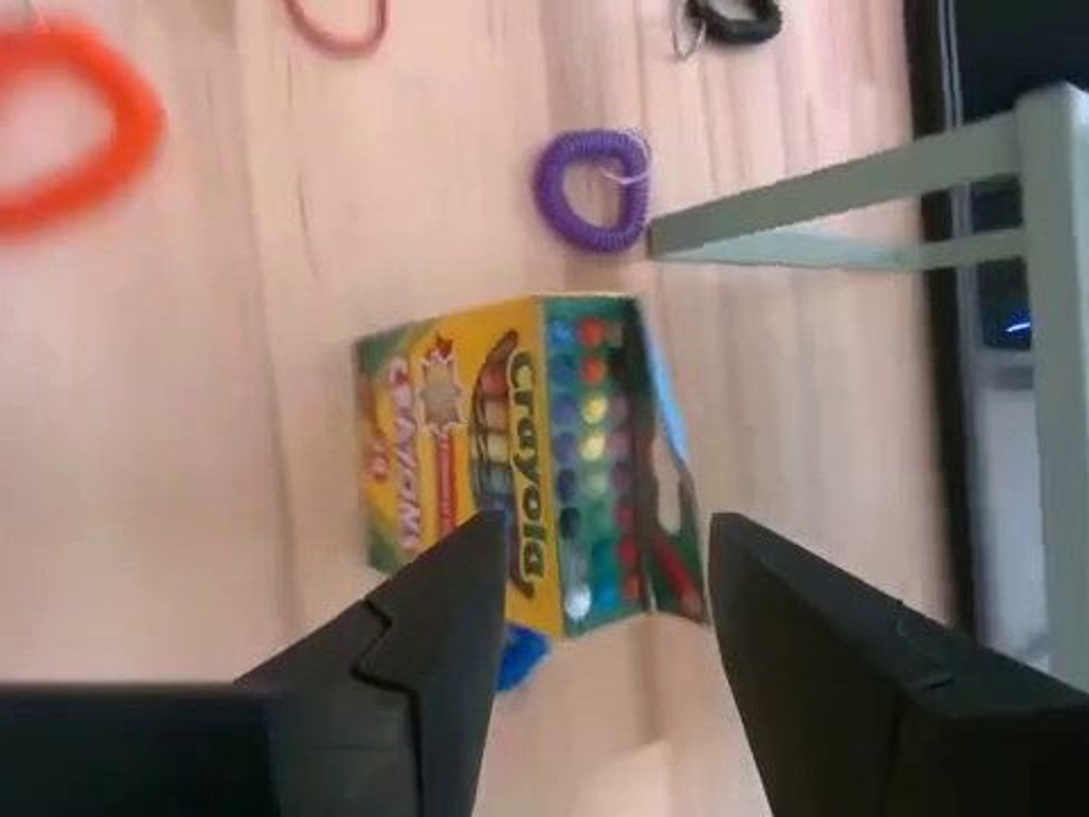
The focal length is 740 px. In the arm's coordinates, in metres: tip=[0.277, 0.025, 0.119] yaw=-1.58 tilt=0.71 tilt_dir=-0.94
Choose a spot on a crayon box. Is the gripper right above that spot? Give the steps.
Crayon box: at (520, 423)
Where the gripper would land: (328, 492)
Gap right in the picture ≈ 0.014 m
Gap up in the picture ≈ 0.018 m
Picture right, in the arm's axes = (cos(yaw), sin(yaw)) = (cos(-1.58), sin(-1.58)) = (-0.009, -1.000)
Picture up, in the arm's axes = (-sin(yaw), cos(yaw)) = (1.000, -0.009)
Move = gap right × picture right + gap up × picture up = 0.014 × (-0.009, -1.000) + 0.018 × (1.000, -0.009) = (0.018, -0.014) m
Goal = tip + move = (0.277, 0.025) + (0.018, -0.014) = (0.295, 0.011) m
Length of the move = √(0.018² + (-0.014)²) = 0.023 m
Lined up (within 0.02 m)? 0.023 ≥ 0.02, so no
